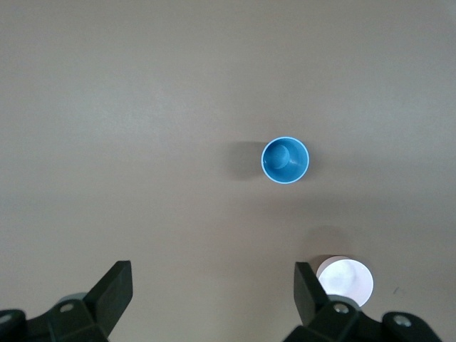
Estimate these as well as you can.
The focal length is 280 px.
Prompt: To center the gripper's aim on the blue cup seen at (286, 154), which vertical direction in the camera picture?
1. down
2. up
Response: 2.

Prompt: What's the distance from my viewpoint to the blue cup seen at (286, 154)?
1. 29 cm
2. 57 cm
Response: 2.

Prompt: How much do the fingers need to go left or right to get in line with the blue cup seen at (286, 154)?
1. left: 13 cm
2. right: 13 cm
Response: 2.

